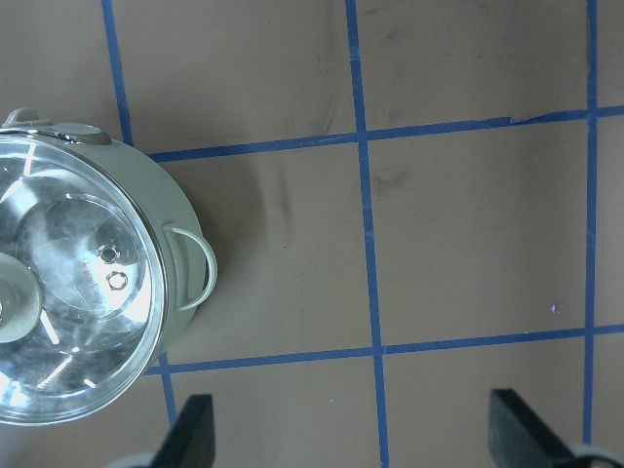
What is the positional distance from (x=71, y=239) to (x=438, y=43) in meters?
0.41

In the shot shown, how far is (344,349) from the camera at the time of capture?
51.2 centimetres

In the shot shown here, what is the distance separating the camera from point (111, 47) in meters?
0.46

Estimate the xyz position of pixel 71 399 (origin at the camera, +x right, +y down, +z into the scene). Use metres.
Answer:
(-0.214, 0.146, 0.390)

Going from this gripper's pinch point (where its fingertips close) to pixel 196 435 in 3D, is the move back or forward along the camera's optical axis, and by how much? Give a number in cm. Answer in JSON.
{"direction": "back", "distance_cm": 3.5}

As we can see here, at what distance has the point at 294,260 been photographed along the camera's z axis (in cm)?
49.4

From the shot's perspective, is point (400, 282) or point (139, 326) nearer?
point (139, 326)

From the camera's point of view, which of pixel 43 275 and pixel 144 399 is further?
pixel 144 399

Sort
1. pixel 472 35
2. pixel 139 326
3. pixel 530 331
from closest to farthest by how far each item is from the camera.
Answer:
pixel 139 326
pixel 472 35
pixel 530 331

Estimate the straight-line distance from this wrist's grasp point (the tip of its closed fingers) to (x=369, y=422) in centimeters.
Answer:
40.6

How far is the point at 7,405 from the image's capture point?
15.44 inches

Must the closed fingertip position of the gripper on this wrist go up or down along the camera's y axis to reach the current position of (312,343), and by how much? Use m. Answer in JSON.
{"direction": "down", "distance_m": 0.068}

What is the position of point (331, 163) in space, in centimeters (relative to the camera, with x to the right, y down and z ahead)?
(1.4, -7.1, 47.4)

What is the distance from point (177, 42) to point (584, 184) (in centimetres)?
44.6

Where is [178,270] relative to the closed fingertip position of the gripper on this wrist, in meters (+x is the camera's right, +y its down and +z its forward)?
(-0.127, -0.027, 0.218)

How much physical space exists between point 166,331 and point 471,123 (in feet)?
1.17

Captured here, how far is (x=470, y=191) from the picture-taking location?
47.8cm

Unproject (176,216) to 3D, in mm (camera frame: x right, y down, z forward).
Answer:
(-126, -13, 404)

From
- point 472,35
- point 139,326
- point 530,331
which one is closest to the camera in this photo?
point 139,326

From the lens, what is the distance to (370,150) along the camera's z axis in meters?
0.47

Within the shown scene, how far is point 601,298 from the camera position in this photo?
1.632ft

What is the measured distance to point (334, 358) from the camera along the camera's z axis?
1.685ft

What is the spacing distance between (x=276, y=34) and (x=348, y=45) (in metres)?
0.07

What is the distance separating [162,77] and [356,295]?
0.31 m

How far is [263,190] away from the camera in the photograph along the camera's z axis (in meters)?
0.48

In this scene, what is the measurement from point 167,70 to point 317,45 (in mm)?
155

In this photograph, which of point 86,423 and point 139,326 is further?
point 86,423
